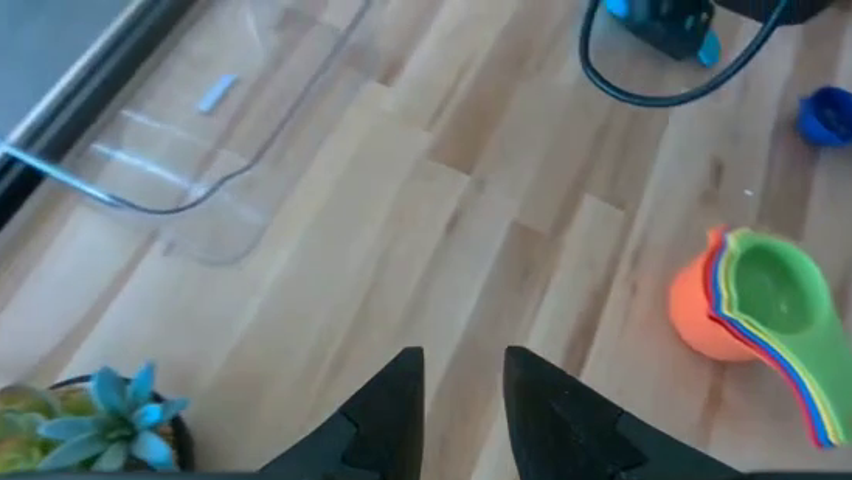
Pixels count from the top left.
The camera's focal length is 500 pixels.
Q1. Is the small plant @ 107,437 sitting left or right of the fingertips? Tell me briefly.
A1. Left, judging by the image.

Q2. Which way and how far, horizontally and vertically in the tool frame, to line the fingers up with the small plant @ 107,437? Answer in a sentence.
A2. It's 0.155 m left and 0.088 m down in the gripper's frame.

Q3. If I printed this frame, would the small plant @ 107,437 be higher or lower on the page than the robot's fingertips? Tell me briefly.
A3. In the frame, the small plant @ 107,437 appears lower than the robot's fingertips.

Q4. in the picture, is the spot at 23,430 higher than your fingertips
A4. No.

